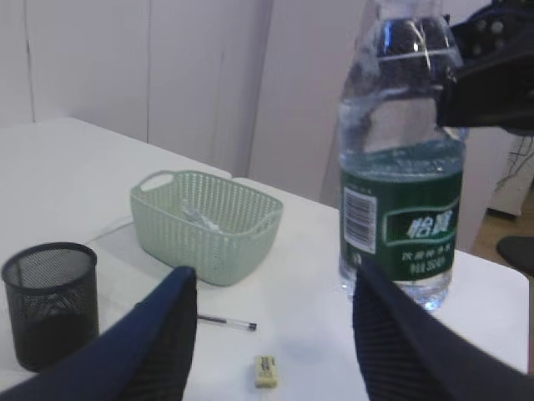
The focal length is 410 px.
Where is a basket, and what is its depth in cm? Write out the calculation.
Position in the image: (204, 221)
Edge pixels: (130, 197), (269, 250)
Size in pixels = √((269 − 130)² + (250 − 197)²) = 149 px
Physical size ≈ 21.1 cm
Distance from the camera = focal length × physical size / size in pixels = 410 × 21.1 / 149 = 58.1 cm
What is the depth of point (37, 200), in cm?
72.1
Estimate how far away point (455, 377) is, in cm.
6.7
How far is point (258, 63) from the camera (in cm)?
189.1
